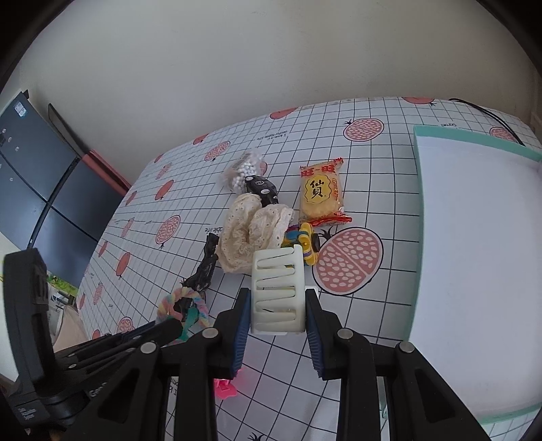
What's the camera depth reading for the pomegranate-print tablecloth near (379, 190) in cm? Tell me briefly.

Its depth is about 20.2 cm.

Depth ordering question: the spot at pixel (242, 158) in front of the spot at pixel (162, 165) relative to the camera? Reply YES or NO.

YES.

For the spot at pixel (433, 262) and the spot at pixel (402, 137), whose distance to the camera is larger? Tell me briefly.

The spot at pixel (402, 137) is deeper.

